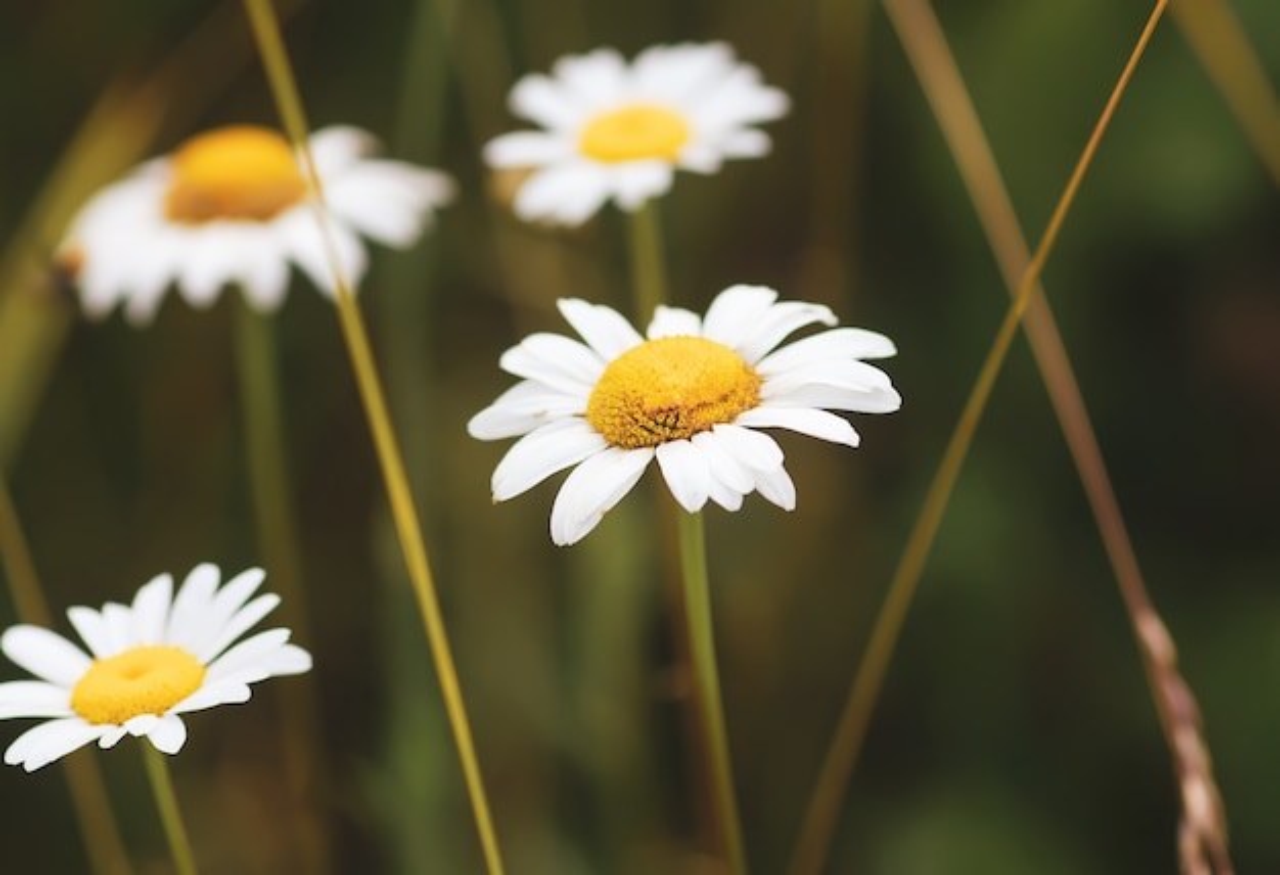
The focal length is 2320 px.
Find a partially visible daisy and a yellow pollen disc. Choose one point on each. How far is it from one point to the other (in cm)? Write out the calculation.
Partially visible daisy: pixel (679, 401), depth ≈ 21.9 cm
Yellow pollen disc: pixel (671, 391), depth ≈ 21.9 cm
Offset in the image plane ≈ 0.1 cm
Depth offset = 21.9 − 21.9 = 0.0 cm
Distance = √(offset in the image plane² + depth offset²) = √(0.1² + 0.0²) = 0.1 cm
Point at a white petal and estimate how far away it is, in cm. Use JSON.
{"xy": [837, 397], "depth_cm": 21.6}
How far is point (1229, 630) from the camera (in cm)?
32.7
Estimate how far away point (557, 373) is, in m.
0.233
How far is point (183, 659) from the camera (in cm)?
21.9
